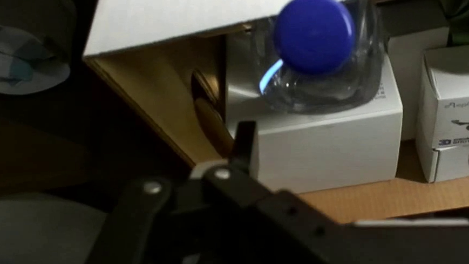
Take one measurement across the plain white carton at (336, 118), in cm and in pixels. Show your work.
Actual size: about 14.6 cm
Edge pixels: (226, 109), (401, 124)
Apparent size = sqrt((401 - 226)^2 + (124 - 109)^2) = 176 px
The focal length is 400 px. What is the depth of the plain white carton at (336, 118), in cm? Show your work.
Depth = focal length * actual size / apparent size = 400 * 14.6 / 176 = 33.2 cm
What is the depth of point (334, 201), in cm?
43.5
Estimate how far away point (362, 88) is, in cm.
18.7
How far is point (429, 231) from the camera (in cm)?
9.4
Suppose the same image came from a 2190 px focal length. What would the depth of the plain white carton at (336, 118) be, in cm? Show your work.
Depth = focal length * actual size / apparent size = 2190 * 14.6 / 176 = 181.7 cm
